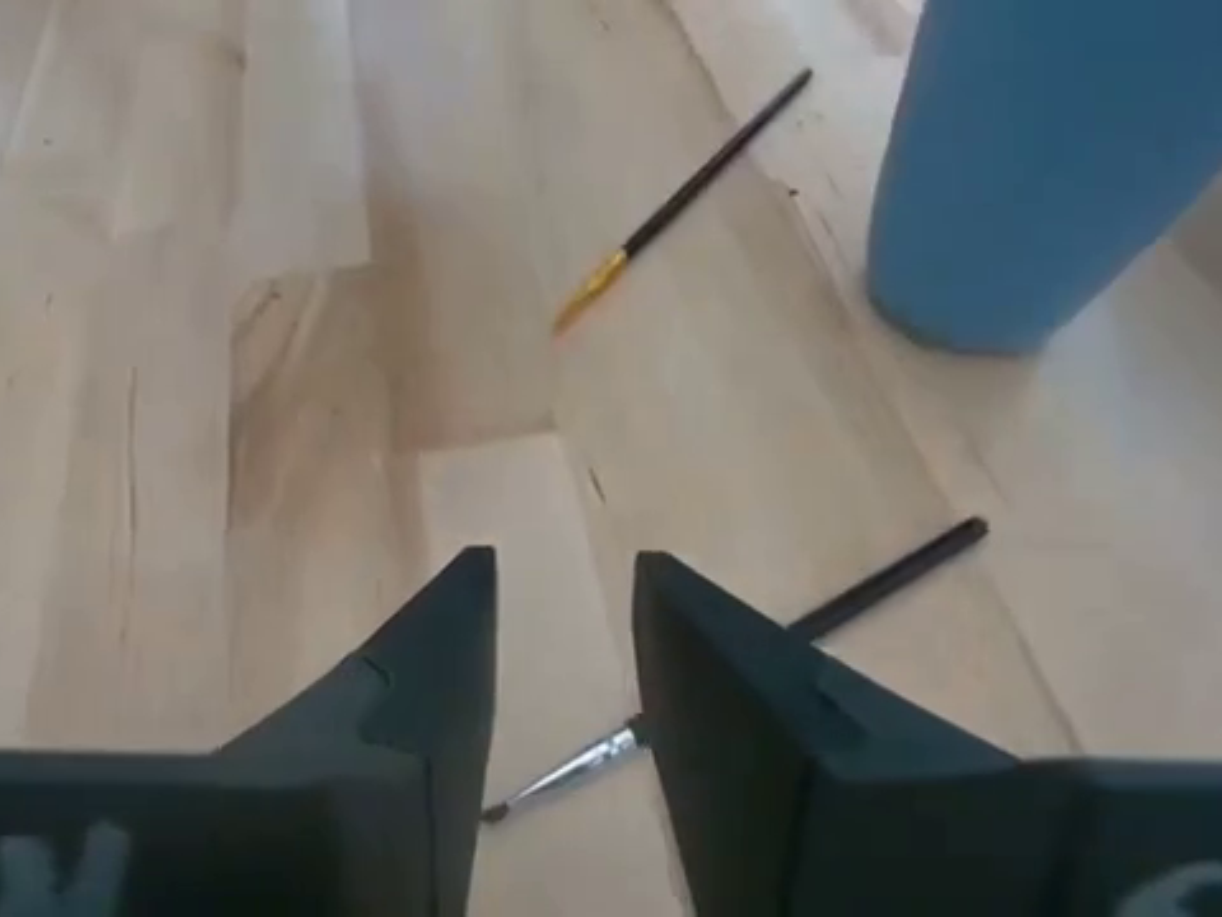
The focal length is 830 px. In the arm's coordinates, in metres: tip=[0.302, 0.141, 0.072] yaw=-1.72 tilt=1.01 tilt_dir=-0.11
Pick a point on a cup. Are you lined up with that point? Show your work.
Cup: pixel (1065, 154)
Spot straight below the gripper: (575, 787)
Offset right in the picture: about 0.111 m
Offset up in the picture: about 0.107 m
Picture right, in the arm's axes = (cos(yaw), sin(yaw)) = (cos(-1.72), sin(-1.72)) = (-0.149, -0.989)
Picture up, in the arm's axes = (-sin(yaw), cos(yaw)) = (0.989, -0.149)
Move = offset right * picture right + offset up * picture up = 0.111 * (-0.149, -0.989) + 0.107 * (0.989, -0.149) = (0.089, -0.126) m
Target = tip + move = (0.302, 0.141) + (0.089, -0.126) = (0.391, 0.015) m
Distance to move = sqrt(0.089^2 + (-0.126)^2) = 0.154 m
Lined up (within 0.02 m)? 0.154 >= 0.02, so no
